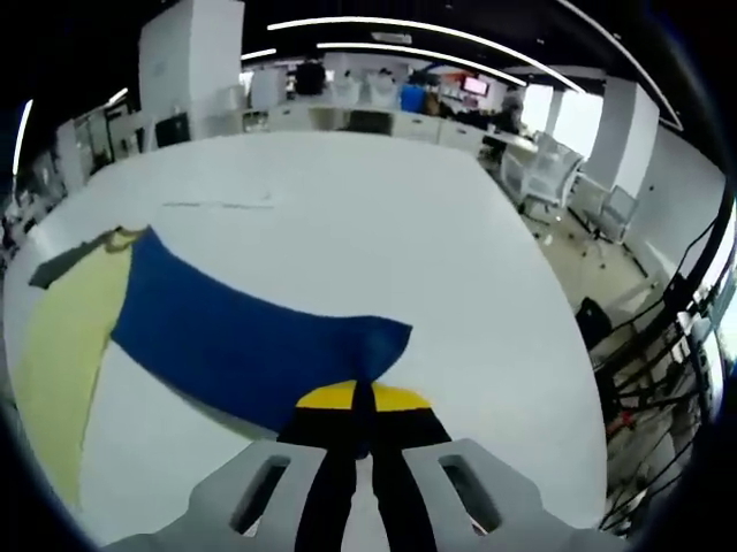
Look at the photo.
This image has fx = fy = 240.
**Question:** Depth check: which is nearer the camera, the surface at (337, 240) or the blue sleeve at pixel (248, 339)?
**Answer:** The blue sleeve at pixel (248, 339) is closer.

**Question:** Out of the surface at (501, 424) and the surface at (557, 242), which one is the farther away?
**Answer:** Farther: the surface at (557, 242)

**Question:** How far is it from the blue sleeve at pixel (248, 339) over to the surface at (337, 240) (m)?
**Answer:** About 0.171 metres apart.

